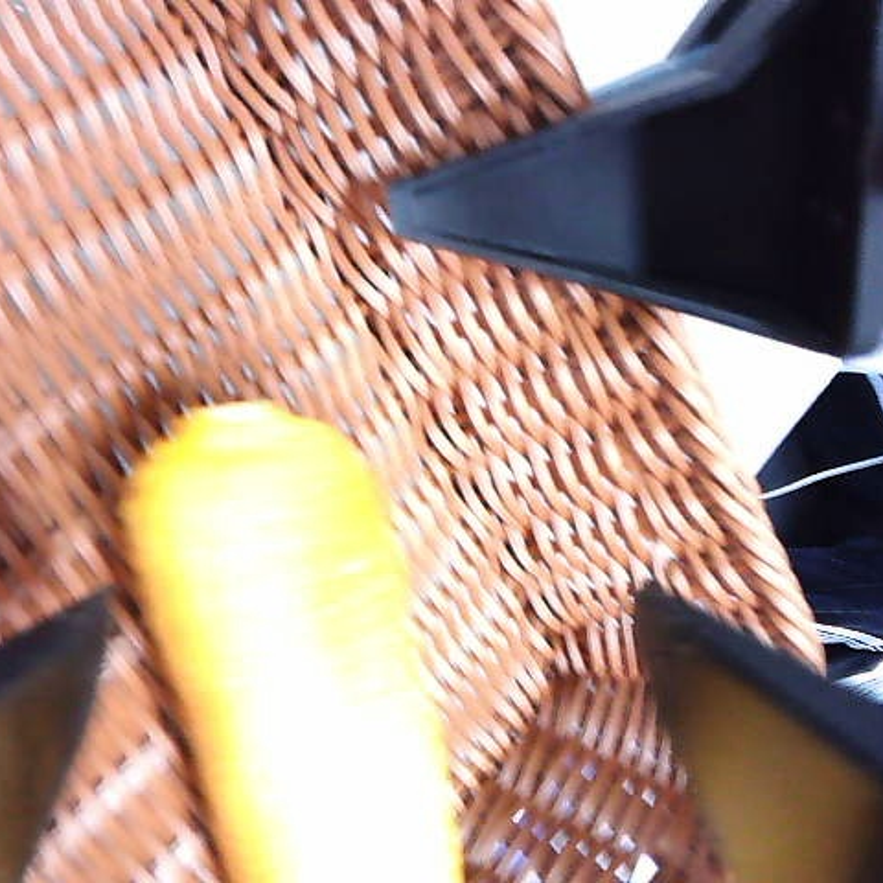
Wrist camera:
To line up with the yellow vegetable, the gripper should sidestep left.
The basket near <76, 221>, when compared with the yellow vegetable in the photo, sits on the left.
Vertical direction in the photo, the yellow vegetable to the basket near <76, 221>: up.
